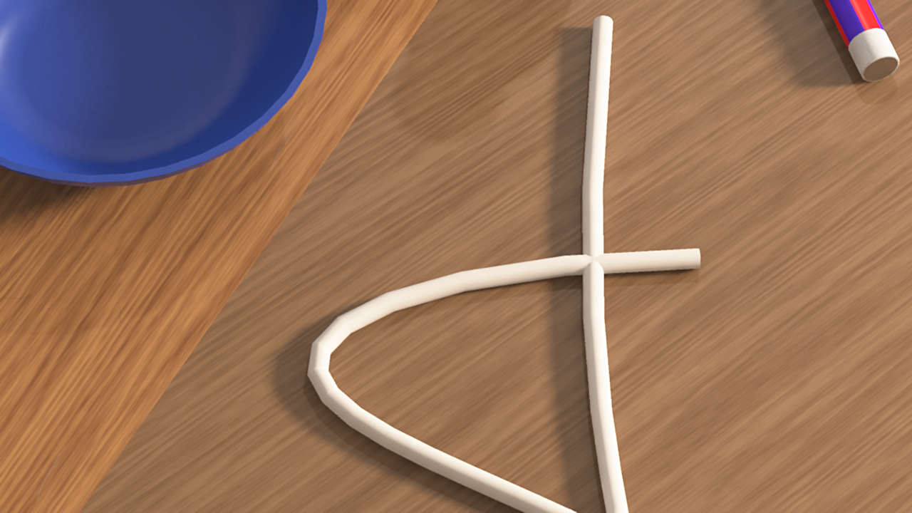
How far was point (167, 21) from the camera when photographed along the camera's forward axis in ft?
3.863

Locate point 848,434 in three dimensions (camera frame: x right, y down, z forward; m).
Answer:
(0.129, 0.059, 1.092)

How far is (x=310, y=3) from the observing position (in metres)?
1.145

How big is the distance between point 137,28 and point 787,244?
243mm

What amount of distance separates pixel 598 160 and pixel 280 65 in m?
0.115

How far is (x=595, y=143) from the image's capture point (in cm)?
114.8

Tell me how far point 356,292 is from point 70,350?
0.321 ft

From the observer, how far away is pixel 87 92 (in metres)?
1.159

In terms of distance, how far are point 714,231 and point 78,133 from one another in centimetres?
22.2

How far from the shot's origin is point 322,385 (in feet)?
3.578

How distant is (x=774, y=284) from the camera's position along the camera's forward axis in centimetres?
112.5

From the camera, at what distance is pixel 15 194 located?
113.9 centimetres

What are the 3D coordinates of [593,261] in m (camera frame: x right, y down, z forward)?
(0.046, 0.002, 1.120)

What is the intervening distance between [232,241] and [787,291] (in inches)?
7.45

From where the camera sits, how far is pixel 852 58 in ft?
3.871

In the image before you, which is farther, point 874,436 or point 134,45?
point 134,45

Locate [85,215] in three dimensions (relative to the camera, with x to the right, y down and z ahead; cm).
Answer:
(-12.7, -1.4, 113.5)

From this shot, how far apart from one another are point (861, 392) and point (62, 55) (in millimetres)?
304

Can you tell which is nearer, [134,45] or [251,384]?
[251,384]

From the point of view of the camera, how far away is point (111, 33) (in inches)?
46.22
